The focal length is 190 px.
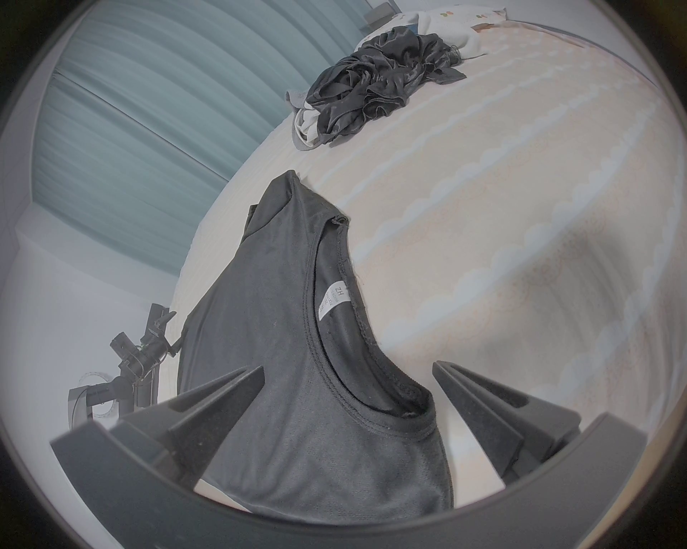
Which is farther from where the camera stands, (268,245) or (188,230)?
(188,230)

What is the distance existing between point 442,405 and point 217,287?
41.3 cm

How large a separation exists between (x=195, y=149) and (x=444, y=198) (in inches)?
71.26

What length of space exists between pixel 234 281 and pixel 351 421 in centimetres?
28.2

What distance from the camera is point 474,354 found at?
0.09 m

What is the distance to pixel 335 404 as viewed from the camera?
0.12m

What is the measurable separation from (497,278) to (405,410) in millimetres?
94

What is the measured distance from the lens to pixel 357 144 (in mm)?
238

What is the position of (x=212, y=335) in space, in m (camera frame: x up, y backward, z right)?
(-0.111, -0.287, -0.239)

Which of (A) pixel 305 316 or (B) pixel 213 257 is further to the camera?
(B) pixel 213 257

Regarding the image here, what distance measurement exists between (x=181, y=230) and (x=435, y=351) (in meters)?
2.38

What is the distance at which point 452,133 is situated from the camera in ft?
0.48

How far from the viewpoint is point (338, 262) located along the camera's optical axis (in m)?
0.17

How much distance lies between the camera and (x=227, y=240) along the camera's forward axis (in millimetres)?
454

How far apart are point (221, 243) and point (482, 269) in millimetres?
598

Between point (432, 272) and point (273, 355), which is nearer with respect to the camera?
point (432, 272)

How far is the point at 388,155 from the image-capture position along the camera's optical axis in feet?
0.62

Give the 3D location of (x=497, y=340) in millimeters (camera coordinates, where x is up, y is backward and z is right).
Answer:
(-36, -81, 86)

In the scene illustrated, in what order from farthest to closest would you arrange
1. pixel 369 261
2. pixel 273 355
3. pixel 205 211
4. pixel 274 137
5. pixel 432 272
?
pixel 205 211 > pixel 274 137 > pixel 273 355 > pixel 369 261 > pixel 432 272

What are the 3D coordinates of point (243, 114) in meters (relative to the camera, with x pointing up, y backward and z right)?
(1.158, -0.979, -0.720)

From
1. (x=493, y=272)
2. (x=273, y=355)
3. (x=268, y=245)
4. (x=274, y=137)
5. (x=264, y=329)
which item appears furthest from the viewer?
(x=274, y=137)

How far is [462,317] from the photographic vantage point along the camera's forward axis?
98mm

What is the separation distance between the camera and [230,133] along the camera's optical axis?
105.7cm
